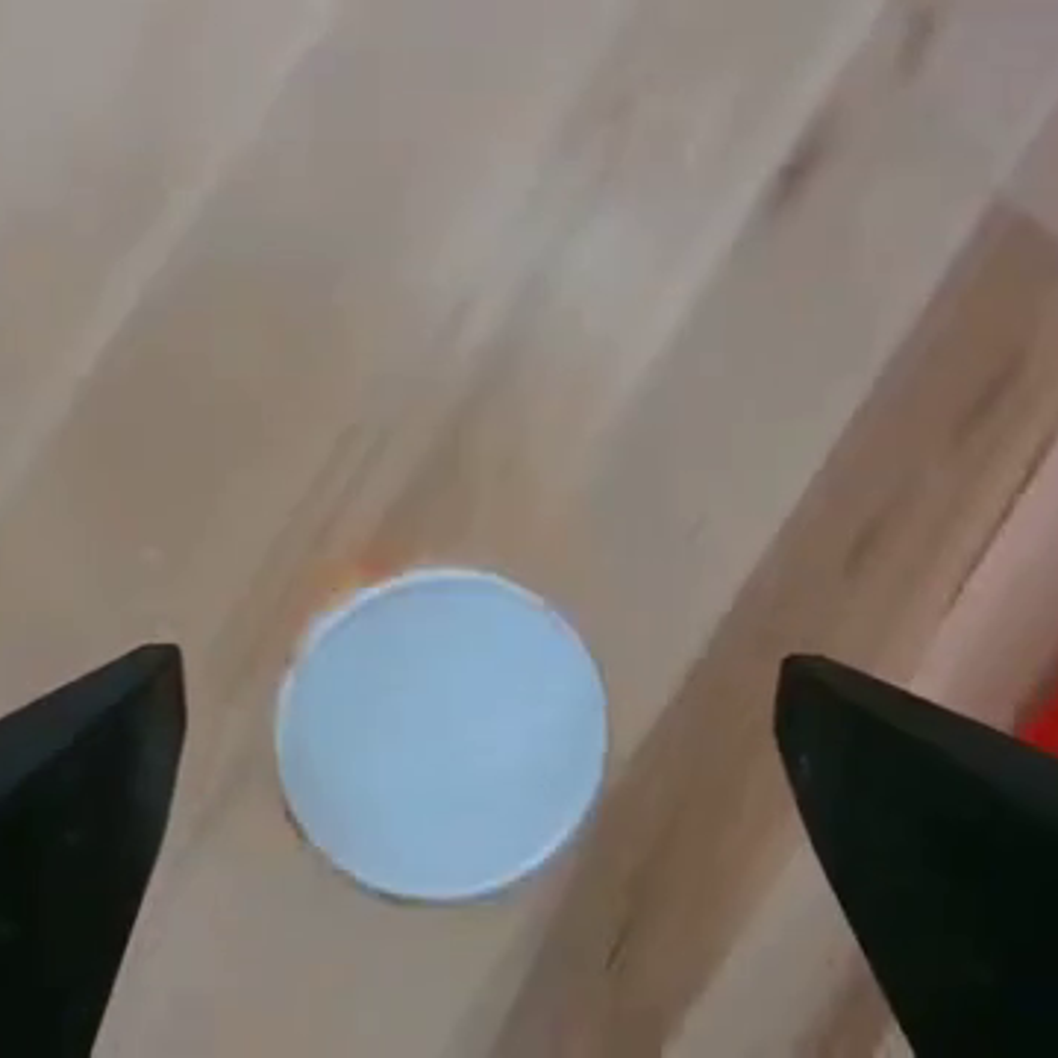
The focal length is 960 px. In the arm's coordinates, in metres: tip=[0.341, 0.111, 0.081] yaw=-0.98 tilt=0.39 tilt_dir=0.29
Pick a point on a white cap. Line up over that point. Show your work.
White cap: at (445, 689)
Going straight down, the gripper lands at: (469, 682)
Gap right in the image ≈ -0.004 m
Gap up in the image ≈ -0.001 m
Image right, in the arm's axes = (cos(yaw), sin(yaw)) = (cos(-0.98), sin(-0.98)) = (0.557, -0.830)
Image up, in the arm's axes = (-sin(yaw), cos(yaw)) = (0.830, 0.557)
Move = gap right × image right + gap up × image up = -0.004 × (0.557, -0.830) + (-0.001) × (0.830, 0.557) = (-0.003, 0.003) m
New position = tip + move = (0.341, 0.111) + (-0.003, 0.003) = (0.338, 0.114) m
Length of the move = √((-0.003)² + 0.003²) = 0.004 m
Lined up before moving (within 0.02 m)? 0.004 < 0.02, so yes
